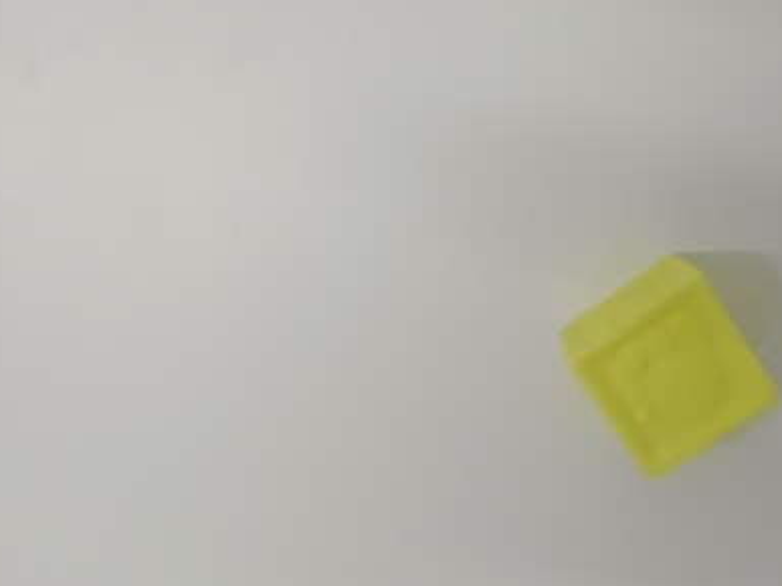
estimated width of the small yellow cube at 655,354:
5.4 cm
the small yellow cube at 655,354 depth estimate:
35.0 cm
